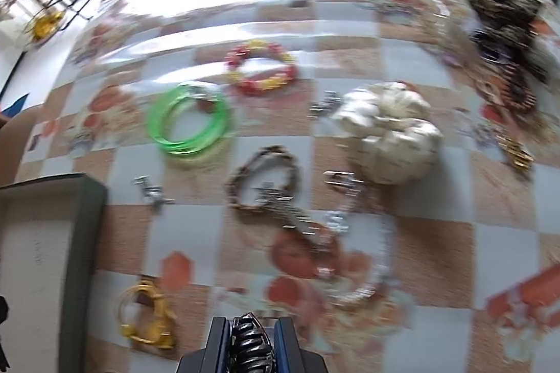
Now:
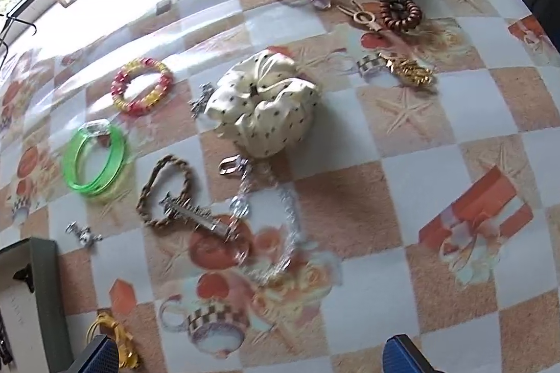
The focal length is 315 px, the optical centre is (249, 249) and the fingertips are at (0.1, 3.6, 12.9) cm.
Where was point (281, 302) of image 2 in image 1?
[349, 328]
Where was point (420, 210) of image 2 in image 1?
[493, 281]
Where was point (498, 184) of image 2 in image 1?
[558, 278]
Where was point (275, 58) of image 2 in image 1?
[413, 95]
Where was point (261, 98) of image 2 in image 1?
[390, 126]
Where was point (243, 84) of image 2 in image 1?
[379, 107]
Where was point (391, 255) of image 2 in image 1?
[459, 314]
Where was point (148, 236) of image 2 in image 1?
[228, 218]
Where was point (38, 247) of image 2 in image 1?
[90, 187]
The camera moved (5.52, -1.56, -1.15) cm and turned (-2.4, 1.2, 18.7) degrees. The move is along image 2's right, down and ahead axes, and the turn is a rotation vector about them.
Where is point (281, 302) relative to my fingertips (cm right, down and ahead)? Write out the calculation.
Same point in image 1: (349, 328)
Lens distortion: too large to triangulate
Depth ≈ 22.1 cm
Right of the camera = (x − centre x) × depth / focal length = (281 − 249) × 22.1 / 315 = 2.2 cm
Down from the camera = (y − centre y) × depth / focal length = (302 − 249) × 22.1 / 315 = 3.7 cm
From the fingertips = (right, down, depth) − fingertips = (2.2, 3.7, 22.1) − (0.1, 3.6, 12.9) = (2.1, 0.1, 9.2) cm
Would closing now pinch that exact spot? no
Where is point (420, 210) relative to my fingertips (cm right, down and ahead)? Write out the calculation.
Same point in image 1: (493, 281)
Lens distortion: too large to triangulate
Depth ≈ 19.7 cm
Right of the camera ≈ 12.0 cm
Down from the camera ≈ -2.7 cm
From the fingertips = (right, down, depth) − fingertips = (12.0, -2.7, 19.7) − (0.1, 3.6, 12.9) = (11.9, -6.3, 6.8) cm
Would closing now pinch that exact spot? no
